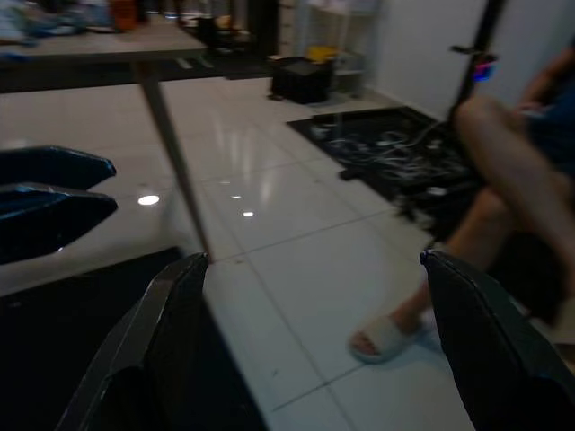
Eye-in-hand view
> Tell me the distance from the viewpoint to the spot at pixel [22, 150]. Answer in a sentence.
Seen from the camera, the spot at pixel [22, 150] lies at a depth of 0.177 metres.
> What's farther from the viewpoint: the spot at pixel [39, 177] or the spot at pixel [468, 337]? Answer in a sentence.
Of the spot at pixel [39, 177] and the spot at pixel [468, 337], the camera is farther from the spot at pixel [39, 177].
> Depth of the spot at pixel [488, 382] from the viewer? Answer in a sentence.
Measured from the camera, the spot at pixel [488, 382] is 0.075 metres away.
